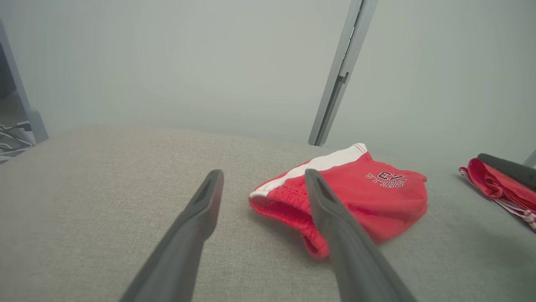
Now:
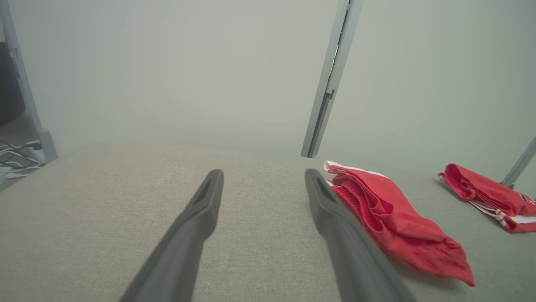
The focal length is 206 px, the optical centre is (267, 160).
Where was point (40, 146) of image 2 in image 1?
[29, 126]
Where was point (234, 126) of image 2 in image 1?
[238, 110]
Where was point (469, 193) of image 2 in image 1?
[495, 191]
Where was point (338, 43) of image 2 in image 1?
[355, 24]
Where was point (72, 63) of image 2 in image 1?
[60, 35]
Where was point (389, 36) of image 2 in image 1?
[413, 14]
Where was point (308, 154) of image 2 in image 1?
[316, 141]
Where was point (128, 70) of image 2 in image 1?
[122, 44]
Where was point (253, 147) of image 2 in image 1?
[258, 132]
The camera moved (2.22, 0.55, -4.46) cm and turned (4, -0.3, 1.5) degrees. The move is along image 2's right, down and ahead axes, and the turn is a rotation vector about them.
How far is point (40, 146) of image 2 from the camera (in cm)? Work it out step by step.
In image 1: (29, 126)
Lens distortion: too large to triangulate
Depth by eye ~ 71.3 cm
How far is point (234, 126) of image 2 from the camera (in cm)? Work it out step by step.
In image 1: (238, 110)
Lens distortion: small
With the camera's turn undone = (238, 110) rotated by (-4, 0.3, -1.5) degrees = (238, 126)
Disparity in x = 238 - 234 = 4 px, too small to triangulate
Depth by eye ~ 73.8 cm
